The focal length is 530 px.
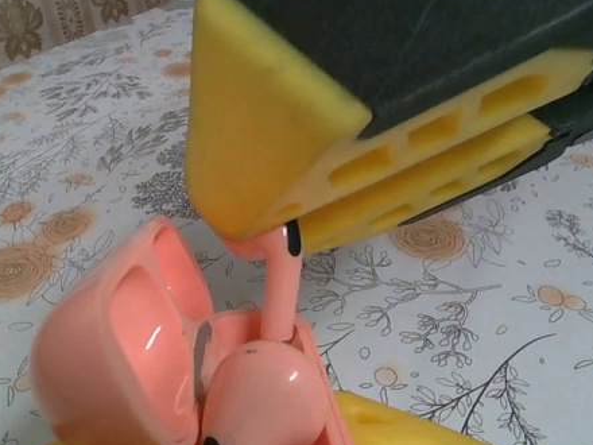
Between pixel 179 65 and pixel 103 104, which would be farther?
pixel 179 65

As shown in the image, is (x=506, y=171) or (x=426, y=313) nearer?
(x=506, y=171)

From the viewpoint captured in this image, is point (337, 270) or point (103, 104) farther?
point (103, 104)

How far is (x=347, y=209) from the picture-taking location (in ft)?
0.355

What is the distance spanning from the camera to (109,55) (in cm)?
52.3

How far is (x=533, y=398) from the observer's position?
0.208 metres

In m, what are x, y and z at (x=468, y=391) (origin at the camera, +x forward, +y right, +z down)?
(0.210, 0.067, 0.066)

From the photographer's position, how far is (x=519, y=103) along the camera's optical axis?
3.09 inches

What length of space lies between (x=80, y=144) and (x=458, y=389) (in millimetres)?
300

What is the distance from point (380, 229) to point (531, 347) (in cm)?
14.5

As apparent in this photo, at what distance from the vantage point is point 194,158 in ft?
0.285

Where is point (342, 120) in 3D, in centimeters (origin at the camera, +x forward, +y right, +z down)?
(6.3, 0.5, -1.2)

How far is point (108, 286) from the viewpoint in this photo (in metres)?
0.059

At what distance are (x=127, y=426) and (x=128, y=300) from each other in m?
0.017

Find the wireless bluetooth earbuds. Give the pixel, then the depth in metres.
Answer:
(259, 407), 0.059 metres

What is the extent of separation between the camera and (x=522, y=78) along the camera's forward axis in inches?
2.92

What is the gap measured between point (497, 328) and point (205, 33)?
0.672 feet

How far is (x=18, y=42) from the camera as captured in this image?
1.795ft
